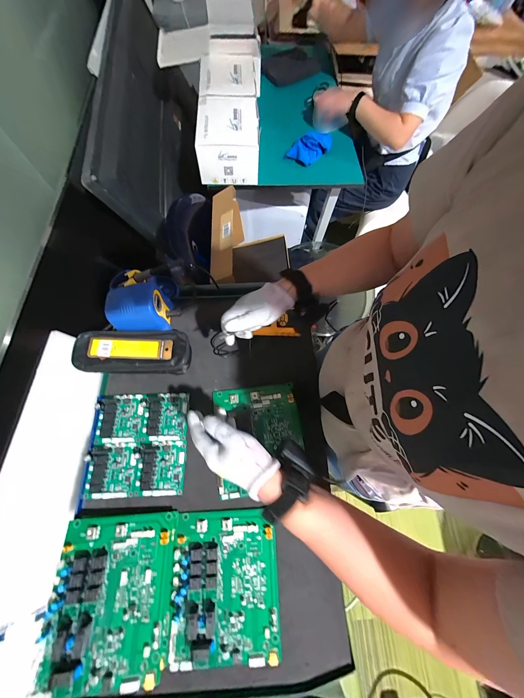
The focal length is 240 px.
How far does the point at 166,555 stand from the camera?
0.409 m

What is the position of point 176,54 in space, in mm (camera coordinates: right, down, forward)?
(-308, -1064, 870)

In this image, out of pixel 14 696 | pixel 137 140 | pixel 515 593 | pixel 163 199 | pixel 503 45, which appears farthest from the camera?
pixel 503 45

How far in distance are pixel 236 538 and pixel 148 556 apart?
0.146 m

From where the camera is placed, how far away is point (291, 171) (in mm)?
886

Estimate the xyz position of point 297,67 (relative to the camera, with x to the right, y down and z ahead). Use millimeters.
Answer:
(153, -1209, 1035)

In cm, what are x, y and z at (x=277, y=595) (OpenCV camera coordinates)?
(2.5, 40.7, 39.7)

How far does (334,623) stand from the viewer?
1.278ft

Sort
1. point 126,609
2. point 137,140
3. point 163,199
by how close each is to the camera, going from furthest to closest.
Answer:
1. point 137,140
2. point 163,199
3. point 126,609

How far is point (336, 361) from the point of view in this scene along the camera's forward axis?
17.08 inches

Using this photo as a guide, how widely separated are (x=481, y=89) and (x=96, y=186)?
1.654 m

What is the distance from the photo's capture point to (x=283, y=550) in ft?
1.408

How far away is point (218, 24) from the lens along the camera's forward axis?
34.78 inches

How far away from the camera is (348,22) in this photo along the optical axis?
0.916 meters

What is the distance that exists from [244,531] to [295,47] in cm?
175.3

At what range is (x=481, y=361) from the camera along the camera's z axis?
17.9 cm

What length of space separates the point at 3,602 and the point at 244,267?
1.146 m

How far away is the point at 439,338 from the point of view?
0.206 meters

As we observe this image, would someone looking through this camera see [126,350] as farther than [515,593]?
Yes

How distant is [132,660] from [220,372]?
1.453ft

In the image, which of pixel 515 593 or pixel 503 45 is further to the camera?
pixel 503 45

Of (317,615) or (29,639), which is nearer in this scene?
(317,615)

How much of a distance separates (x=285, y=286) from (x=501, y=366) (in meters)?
0.269
